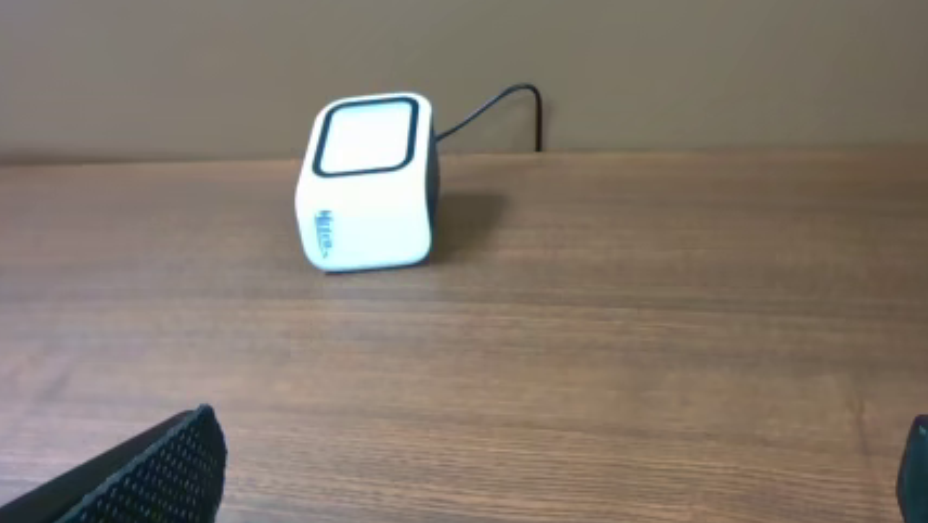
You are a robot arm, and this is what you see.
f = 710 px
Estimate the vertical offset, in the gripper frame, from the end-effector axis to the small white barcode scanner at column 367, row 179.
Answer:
Down by 11.9 cm
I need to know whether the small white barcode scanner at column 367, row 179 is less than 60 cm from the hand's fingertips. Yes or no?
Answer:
Yes
